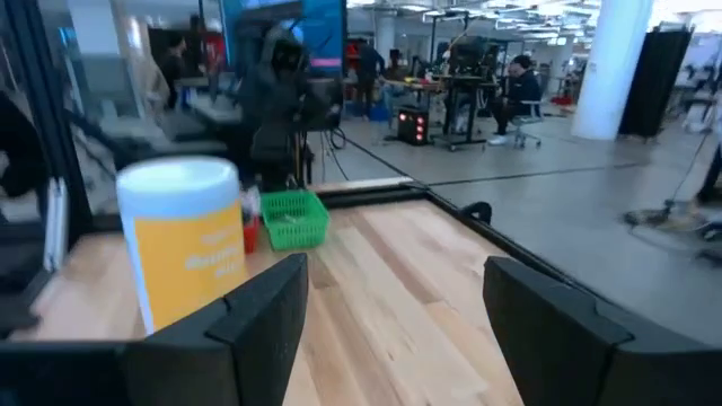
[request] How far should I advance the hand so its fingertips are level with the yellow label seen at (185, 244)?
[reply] 20.3 cm.
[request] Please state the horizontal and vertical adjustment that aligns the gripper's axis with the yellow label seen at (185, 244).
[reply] Left: 17.1 cm; down: 9.5 cm.
